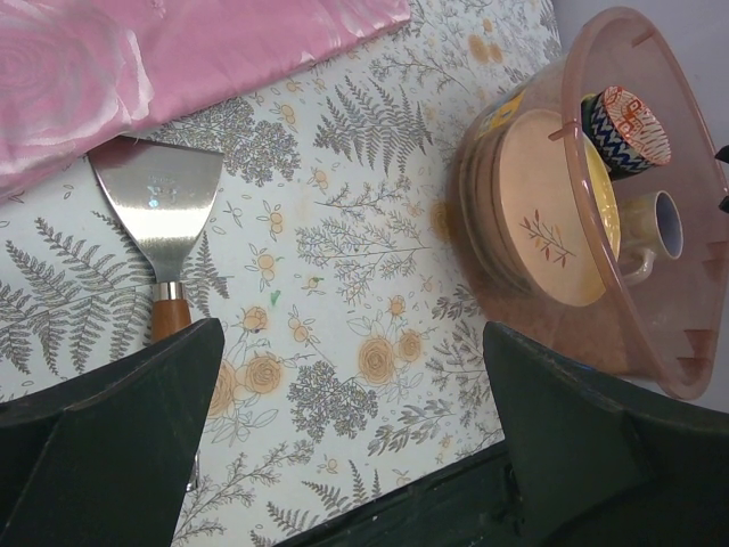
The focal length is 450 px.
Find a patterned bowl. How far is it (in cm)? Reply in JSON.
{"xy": [627, 133], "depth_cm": 51.6}
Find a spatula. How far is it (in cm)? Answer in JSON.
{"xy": [161, 187], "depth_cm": 29.4}
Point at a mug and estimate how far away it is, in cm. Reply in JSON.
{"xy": [652, 230], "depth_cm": 51.8}
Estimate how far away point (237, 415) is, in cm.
30.2
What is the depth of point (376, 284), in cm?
39.7
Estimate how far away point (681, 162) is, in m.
0.59
